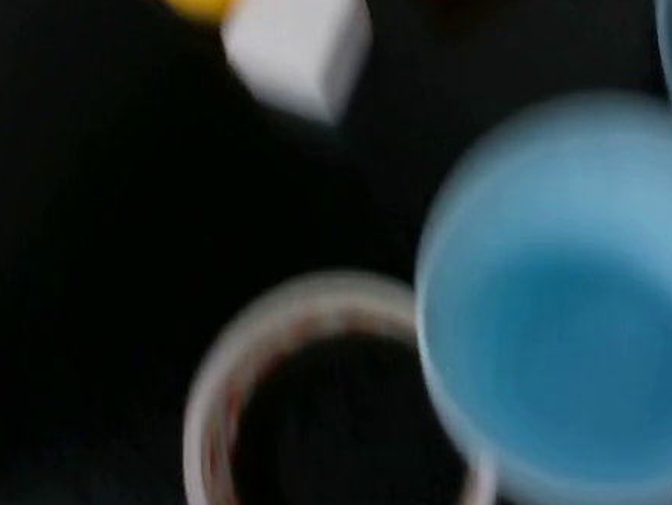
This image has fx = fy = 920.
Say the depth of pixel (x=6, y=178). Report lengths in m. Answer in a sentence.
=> The depth is 0.314 m.
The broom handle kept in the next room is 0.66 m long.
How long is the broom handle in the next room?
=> The broom handle is 0.66 m long.
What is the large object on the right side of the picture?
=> It is a light blue cup or bowl, seen from above.
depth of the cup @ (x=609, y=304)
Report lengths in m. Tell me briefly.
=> Looks like 0.259 m.
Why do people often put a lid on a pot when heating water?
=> A lid keeps heat and steam in, so the water boils sooner.
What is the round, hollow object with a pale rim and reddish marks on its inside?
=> A ring-shaped object, possibly a tape roll
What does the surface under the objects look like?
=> A plain, very dark surface
